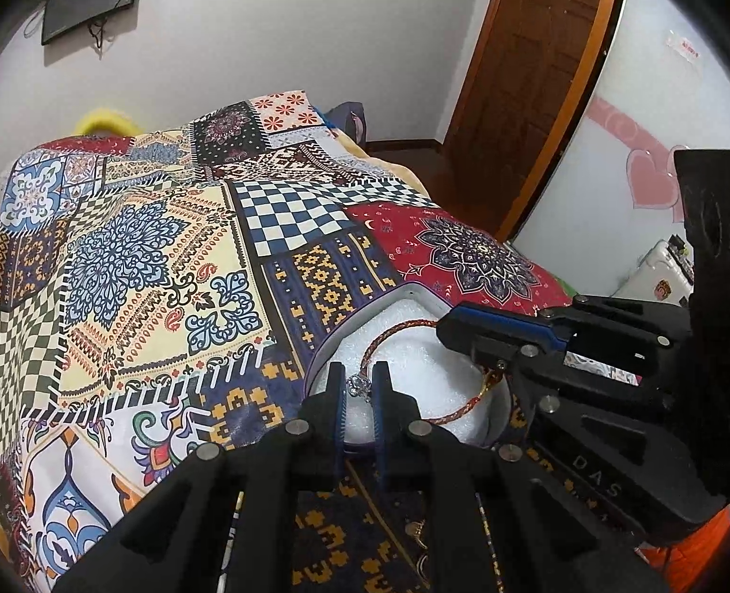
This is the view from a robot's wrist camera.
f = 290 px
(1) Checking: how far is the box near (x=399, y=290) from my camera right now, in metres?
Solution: The box near (x=399, y=290) sits about 0.172 m away.
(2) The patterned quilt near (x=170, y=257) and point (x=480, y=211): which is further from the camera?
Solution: It would be point (x=480, y=211).
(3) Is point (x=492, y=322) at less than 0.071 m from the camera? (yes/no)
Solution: No.
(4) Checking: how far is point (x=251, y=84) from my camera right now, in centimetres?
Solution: It's 95.5 cm away.
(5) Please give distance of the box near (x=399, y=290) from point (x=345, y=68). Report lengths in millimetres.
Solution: Best guess: 1500 mm.
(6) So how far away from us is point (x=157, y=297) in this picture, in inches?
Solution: Close to 6.4 in.
